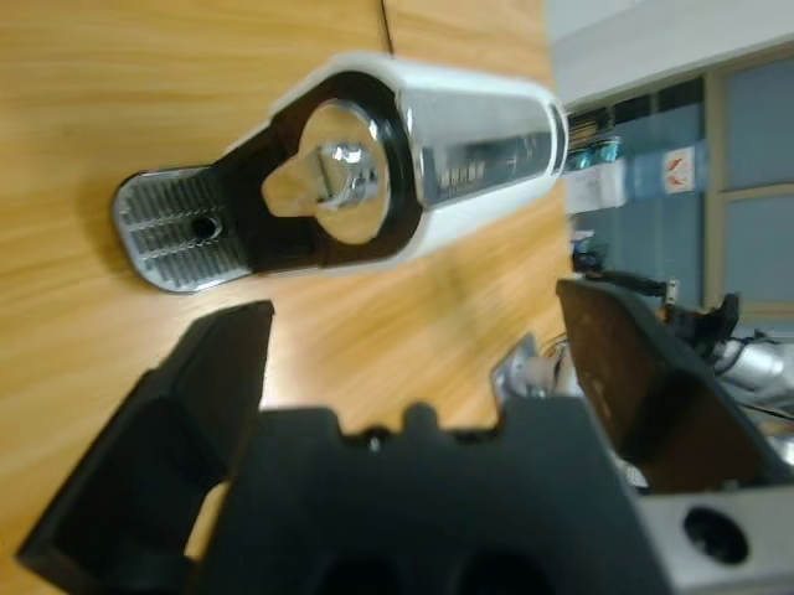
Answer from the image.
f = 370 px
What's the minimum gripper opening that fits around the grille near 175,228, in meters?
0.071
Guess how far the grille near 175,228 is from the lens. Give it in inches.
10.1
